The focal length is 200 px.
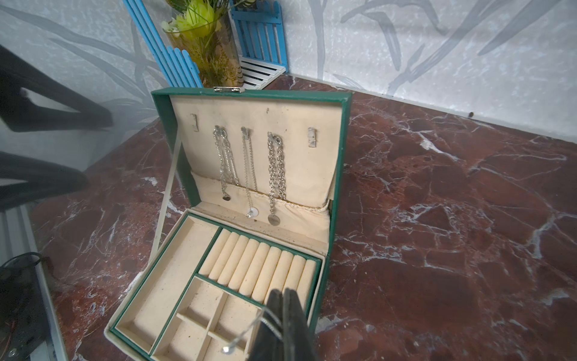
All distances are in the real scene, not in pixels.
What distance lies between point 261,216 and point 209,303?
120 millimetres

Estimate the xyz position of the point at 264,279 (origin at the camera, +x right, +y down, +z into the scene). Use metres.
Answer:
(-0.022, 0.111, 0.247)

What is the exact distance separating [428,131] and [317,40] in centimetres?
35.4

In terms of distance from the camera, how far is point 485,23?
34.0 centimetres

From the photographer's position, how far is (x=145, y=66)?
608 millimetres

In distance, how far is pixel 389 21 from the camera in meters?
0.42

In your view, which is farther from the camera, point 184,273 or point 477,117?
point 477,117

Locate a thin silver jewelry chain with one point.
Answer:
(249,331)

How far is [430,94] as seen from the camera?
0.45 metres

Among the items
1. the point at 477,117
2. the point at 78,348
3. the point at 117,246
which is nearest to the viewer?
the point at 78,348

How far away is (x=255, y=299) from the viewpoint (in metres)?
0.23

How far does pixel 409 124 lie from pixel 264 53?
1.620ft

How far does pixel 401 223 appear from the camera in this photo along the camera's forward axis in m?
0.31

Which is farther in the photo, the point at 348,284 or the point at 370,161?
the point at 370,161

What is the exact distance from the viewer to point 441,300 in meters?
0.25

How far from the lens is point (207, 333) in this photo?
225mm

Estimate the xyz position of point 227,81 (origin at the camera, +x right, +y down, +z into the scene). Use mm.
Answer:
(-154, -263, 572)

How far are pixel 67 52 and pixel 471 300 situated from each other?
89.5 centimetres
